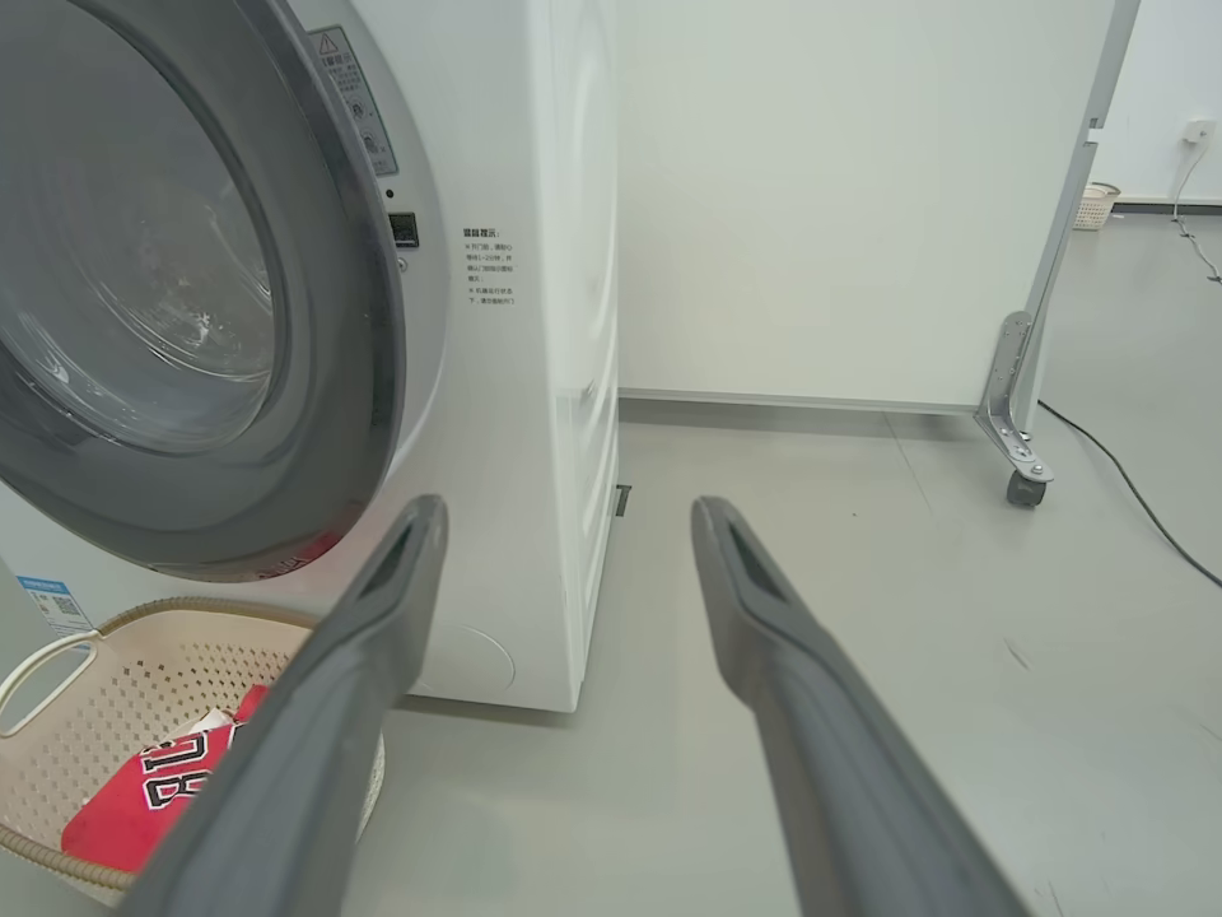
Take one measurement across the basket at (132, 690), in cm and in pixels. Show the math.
True size ≈ 23.2 cm
Endpoints: (16, 853), (198, 599)
Size in the image = sqrt((198 - 16)^2 + (853 - 599)^2) = 312 px
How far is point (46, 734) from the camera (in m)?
0.51
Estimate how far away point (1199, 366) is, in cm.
122.1
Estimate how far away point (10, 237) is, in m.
0.46
